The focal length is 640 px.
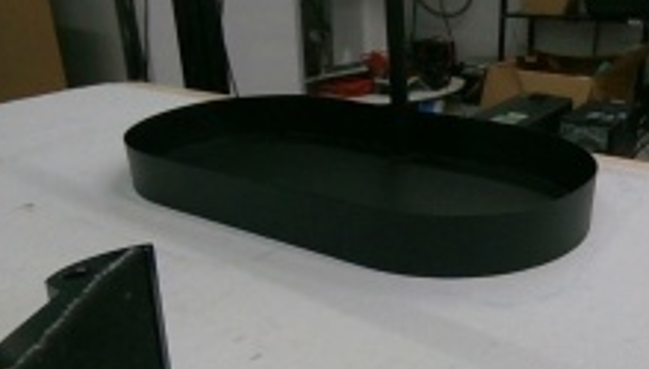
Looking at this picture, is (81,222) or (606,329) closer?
(606,329)

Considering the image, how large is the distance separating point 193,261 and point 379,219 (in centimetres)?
9.3

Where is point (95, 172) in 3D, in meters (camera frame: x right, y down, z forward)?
(-0.149, -0.006, 0.443)

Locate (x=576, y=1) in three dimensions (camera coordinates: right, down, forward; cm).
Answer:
(106.6, -77.0, 267.7)

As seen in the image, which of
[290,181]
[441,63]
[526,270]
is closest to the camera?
[526,270]

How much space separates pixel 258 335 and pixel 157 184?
156 mm

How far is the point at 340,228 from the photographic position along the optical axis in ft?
0.95

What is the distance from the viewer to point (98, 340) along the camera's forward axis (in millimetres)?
76

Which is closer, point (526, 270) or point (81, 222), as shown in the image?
point (526, 270)

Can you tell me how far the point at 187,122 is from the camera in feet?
1.54

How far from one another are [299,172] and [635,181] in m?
0.21

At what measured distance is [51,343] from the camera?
6.7 cm

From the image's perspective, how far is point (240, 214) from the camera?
333 mm

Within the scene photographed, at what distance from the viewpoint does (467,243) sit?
26.6 centimetres

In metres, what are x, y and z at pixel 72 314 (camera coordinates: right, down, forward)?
(-0.027, 0.014, 0.072)

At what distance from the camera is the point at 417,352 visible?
22.4cm

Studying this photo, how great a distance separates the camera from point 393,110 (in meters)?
0.42

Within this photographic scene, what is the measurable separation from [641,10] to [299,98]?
2560 mm

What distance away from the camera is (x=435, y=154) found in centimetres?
42.0

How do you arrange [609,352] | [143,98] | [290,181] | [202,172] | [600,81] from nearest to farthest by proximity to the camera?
[609,352]
[202,172]
[290,181]
[143,98]
[600,81]

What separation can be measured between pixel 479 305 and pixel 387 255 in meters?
0.05

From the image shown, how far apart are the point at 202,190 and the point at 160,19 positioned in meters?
1.04

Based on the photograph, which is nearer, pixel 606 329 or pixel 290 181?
pixel 606 329
